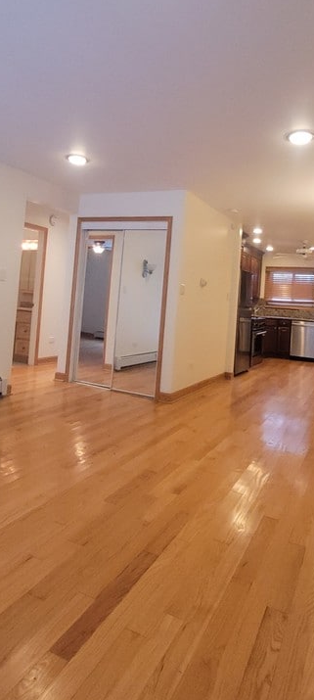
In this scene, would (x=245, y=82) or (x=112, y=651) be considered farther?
(x=245, y=82)

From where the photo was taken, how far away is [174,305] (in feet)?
15.8

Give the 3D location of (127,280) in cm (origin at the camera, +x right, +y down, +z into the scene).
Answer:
(-38, -94, 542)

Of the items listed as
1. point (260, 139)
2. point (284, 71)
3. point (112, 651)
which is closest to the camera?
point (112, 651)

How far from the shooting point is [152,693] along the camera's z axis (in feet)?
4.82

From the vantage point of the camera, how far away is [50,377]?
235 inches

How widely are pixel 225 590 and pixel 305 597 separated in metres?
0.34

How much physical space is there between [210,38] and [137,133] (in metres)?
1.33

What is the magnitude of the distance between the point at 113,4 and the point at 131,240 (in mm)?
3608

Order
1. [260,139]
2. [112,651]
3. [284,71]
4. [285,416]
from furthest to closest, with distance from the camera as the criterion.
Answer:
[285,416] → [260,139] → [284,71] → [112,651]

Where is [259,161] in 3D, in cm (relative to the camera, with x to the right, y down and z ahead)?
(90, -167, 340)

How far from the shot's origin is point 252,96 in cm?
231

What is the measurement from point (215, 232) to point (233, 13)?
402 cm

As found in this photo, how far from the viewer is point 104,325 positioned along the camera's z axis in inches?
235

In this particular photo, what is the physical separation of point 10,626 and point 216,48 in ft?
8.64

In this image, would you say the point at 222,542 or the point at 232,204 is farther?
the point at 232,204

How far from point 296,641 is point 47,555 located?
1.10 metres

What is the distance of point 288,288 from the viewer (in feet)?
31.2

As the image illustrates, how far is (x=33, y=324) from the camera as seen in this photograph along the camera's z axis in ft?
21.7

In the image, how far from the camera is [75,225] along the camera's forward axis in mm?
5495

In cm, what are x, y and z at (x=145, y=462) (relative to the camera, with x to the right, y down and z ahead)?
(-8, 78, 322)

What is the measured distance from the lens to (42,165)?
4.18 metres
